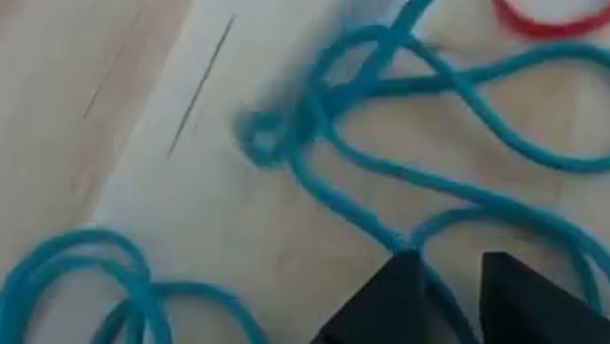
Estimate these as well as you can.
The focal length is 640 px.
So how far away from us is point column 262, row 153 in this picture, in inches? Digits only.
5.2
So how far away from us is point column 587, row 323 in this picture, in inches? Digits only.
2.9
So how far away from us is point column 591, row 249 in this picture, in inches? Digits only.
4.1
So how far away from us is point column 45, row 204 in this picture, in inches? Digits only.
5.5
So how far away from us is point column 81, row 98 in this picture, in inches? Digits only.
5.9
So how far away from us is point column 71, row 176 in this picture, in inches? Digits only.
5.5
